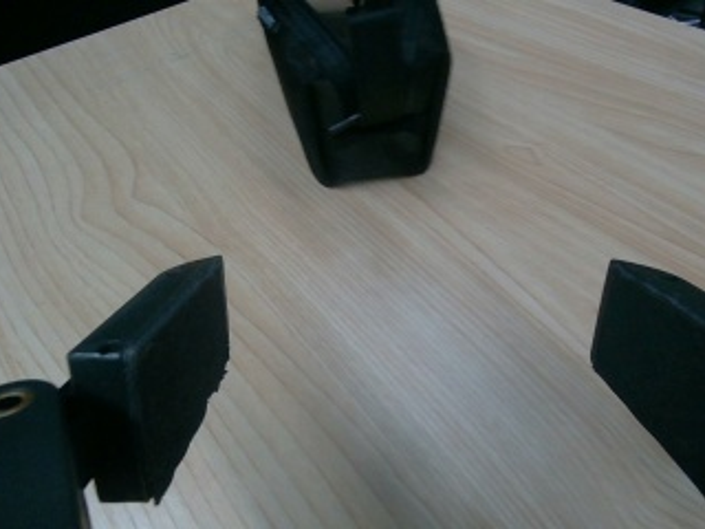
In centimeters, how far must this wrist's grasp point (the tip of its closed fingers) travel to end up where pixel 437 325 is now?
7.4

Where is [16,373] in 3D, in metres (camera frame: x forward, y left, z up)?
(0.179, 0.125, -0.041)

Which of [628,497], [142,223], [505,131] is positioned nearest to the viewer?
[628,497]

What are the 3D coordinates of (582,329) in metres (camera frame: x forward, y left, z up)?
(0.176, -0.086, -0.024)

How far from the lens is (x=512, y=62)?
11.82 inches

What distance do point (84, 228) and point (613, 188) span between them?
25.0cm

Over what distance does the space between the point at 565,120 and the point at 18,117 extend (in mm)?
322

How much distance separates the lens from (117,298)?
0.655 ft

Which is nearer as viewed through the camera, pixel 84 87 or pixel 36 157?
pixel 36 157

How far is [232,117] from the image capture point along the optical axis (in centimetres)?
27.9

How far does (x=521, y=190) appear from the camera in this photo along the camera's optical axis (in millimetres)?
225

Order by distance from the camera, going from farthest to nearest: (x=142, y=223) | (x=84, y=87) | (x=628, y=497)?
1. (x=84, y=87)
2. (x=142, y=223)
3. (x=628, y=497)

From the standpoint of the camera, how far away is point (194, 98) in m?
0.29

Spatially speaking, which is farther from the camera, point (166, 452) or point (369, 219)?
point (369, 219)

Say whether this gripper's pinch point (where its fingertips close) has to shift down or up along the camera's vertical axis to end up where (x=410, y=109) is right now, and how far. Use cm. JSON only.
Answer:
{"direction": "up", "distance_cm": 7.3}

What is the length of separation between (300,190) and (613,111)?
0.18 metres

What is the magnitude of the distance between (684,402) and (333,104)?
0.530 feet

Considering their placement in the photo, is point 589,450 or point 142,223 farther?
point 142,223

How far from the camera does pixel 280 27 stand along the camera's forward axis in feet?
0.64

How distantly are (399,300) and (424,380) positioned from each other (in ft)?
0.11

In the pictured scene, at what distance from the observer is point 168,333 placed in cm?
7.2

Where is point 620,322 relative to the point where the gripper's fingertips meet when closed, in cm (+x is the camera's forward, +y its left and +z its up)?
(-2.4, -3.9, -0.5)

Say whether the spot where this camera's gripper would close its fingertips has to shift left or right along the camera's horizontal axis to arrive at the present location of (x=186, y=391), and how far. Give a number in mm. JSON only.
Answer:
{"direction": "left", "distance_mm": 39}

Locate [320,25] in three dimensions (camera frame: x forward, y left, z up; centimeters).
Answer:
(19.3, 1.3, 9.7)

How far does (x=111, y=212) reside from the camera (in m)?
0.23

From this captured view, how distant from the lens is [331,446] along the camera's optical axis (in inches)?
6.09

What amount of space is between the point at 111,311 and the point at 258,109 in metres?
0.15
